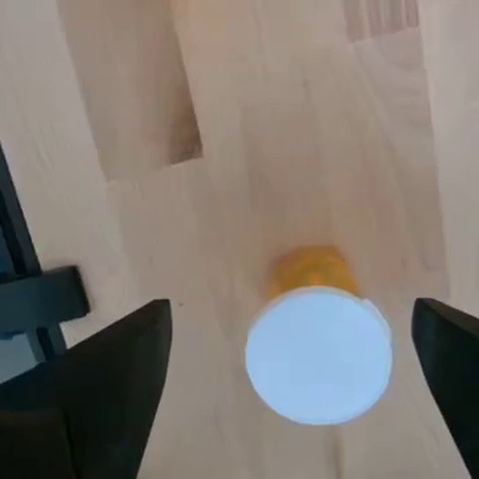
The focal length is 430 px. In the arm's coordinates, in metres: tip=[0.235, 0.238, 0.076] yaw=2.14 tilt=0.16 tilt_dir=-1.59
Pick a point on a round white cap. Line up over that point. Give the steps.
Round white cap: at (319, 338)
Spot straight below the gripper: (299, 232)
Gap right in the image: about 0.008 m
Gap up in the image: about -0.017 m
Image right, in the arm's axes = (cos(yaw), sin(yaw)) = (cos(2.14), sin(2.14)) = (-0.539, 0.842)
Image up, in the arm's axes = (-sin(yaw), cos(yaw)) = (-0.842, -0.539)
Move = gap right * image right + gap up * image up = 0.008 * (-0.539, 0.842) + (-0.017) * (-0.842, -0.539) = (0.010, 0.016) m
Goal = tip + move = (0.235, 0.238) + (0.010, 0.016) = (0.245, 0.254) m
Distance to move = sqrt(0.010^2 + 0.016^2) = 0.019 m
Lined up before moving (within 0.02 m)? 0.019 < 0.02, so yes
